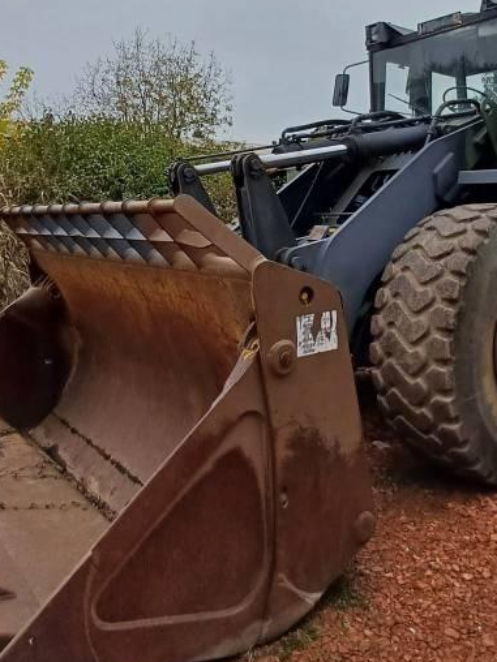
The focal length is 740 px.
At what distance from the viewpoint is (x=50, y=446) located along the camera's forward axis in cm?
360

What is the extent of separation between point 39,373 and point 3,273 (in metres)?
1.97

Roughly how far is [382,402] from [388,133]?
5.55ft

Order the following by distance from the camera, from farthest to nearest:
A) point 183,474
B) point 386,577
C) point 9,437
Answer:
point 9,437 → point 386,577 → point 183,474

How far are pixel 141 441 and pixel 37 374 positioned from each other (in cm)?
112

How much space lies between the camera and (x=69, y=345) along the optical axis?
4.02m

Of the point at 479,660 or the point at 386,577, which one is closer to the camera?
the point at 479,660

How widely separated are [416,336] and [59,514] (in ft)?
4.85

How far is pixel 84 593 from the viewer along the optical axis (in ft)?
6.51

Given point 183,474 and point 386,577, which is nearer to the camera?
point 183,474

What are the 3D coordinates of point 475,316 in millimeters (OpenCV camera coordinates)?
(950, -66, 3087)

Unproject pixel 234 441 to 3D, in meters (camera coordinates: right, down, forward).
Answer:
(-0.04, 0.30, 2.19)

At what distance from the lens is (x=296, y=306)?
2282mm

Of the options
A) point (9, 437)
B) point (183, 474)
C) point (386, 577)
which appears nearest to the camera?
point (183, 474)

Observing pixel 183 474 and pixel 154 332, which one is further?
pixel 154 332

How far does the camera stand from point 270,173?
4.03m

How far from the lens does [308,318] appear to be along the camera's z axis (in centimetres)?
232

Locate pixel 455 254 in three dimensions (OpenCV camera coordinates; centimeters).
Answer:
(88, -32, 308)

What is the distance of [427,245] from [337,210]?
3.85 feet

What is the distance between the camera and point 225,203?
7801mm

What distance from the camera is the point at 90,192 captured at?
7165mm

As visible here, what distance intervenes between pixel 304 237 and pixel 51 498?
1.71 metres

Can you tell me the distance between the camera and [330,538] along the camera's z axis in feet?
8.02
